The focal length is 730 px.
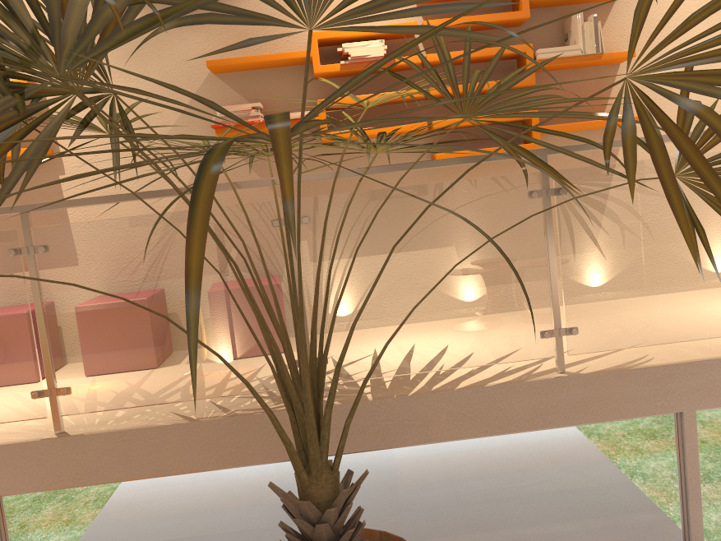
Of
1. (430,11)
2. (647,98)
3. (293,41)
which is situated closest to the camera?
(647,98)

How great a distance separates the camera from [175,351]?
2.83 m

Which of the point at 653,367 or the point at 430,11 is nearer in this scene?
the point at 430,11

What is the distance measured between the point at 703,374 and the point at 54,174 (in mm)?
3474

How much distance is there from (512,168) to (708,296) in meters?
1.59

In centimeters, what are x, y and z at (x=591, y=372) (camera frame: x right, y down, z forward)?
(92, 41, 288)

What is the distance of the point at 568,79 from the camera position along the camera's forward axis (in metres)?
4.19

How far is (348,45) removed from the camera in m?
3.89

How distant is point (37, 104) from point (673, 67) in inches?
57.8

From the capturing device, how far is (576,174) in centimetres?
282

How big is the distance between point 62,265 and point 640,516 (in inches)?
98.6

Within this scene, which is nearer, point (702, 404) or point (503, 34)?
point (702, 404)

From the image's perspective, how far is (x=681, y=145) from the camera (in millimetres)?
1307

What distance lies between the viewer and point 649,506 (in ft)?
9.78

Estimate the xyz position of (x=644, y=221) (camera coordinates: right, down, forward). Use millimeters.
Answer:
(1116, -192, 2845)

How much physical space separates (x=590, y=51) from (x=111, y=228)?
2684 mm

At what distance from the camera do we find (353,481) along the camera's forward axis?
9.59 feet

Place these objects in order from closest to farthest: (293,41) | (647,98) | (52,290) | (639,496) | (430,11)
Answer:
(647,98), (430,11), (52,290), (639,496), (293,41)

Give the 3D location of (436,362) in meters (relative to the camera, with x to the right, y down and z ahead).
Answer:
(0.30, 0.36, 2.88)

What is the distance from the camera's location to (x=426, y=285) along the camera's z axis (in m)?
2.84

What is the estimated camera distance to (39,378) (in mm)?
2827

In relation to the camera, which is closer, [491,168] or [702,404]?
[702,404]

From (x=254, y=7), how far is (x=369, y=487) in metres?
2.69
